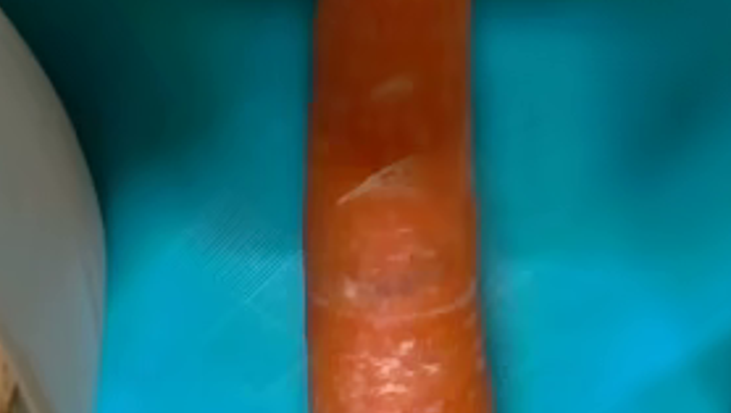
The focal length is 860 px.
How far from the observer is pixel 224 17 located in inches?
3.98

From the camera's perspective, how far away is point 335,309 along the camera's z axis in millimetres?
97

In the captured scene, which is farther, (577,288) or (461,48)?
(577,288)

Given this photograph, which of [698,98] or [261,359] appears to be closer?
[698,98]

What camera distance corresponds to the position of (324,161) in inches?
3.62

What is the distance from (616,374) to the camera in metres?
0.13

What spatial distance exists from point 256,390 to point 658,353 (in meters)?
0.06

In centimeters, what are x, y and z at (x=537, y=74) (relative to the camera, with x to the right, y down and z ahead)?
(2.1, -1.6, 10.3)

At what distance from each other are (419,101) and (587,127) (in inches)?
1.15

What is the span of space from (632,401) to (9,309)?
0.311 ft

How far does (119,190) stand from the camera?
11.4 cm

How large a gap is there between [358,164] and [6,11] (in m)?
0.05

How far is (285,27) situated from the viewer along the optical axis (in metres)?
0.10

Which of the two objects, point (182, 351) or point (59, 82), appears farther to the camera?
point (182, 351)

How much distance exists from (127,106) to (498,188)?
4.8cm

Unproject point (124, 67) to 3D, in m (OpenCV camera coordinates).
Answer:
(-0.029, -0.017, 0.105)

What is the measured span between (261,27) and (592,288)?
0.06m

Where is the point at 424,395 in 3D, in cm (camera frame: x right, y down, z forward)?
(0.7, 2.2, 10.0)

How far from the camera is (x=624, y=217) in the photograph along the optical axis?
0.367ft

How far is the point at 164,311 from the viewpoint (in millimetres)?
123

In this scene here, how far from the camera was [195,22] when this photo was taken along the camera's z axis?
0.332 feet
